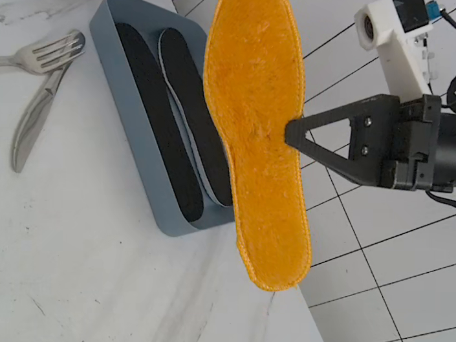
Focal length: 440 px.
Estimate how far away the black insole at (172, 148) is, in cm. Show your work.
Real size ≈ 23.1 cm
Opposite edges: (130, 25), (198, 220)
Size in pixels = √((198 - 130)² + (220 - 25)²) = 207 px
Depth = focal length × real size / size in pixels = 440 × 23.1 / 207 = 49.1 cm
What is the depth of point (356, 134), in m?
0.314
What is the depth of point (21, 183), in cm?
35.7
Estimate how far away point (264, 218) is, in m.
0.334
